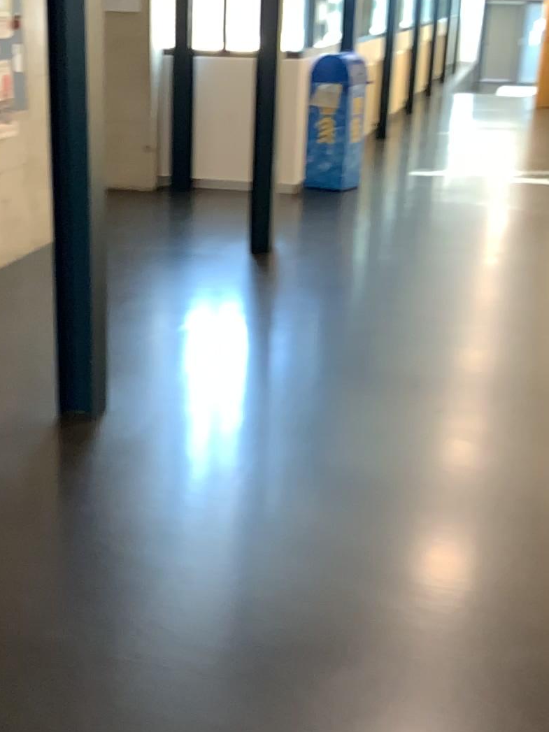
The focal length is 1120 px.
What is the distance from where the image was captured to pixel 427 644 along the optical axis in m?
2.85

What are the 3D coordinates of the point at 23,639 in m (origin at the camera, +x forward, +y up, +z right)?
(2.77, -0.69, -0.63)

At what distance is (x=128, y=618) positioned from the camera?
9.51 feet

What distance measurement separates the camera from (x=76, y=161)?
407cm

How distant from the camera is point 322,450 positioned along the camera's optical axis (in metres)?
4.07

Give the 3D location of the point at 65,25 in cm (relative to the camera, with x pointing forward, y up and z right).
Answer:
(395, 119, -73)

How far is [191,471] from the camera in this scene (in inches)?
151

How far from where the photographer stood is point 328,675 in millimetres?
2693

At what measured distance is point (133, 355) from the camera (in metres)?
4.95

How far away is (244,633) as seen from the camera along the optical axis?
286cm

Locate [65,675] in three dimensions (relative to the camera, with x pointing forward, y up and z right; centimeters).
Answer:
(262, -74, -50)

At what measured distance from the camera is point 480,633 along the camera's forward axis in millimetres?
2908
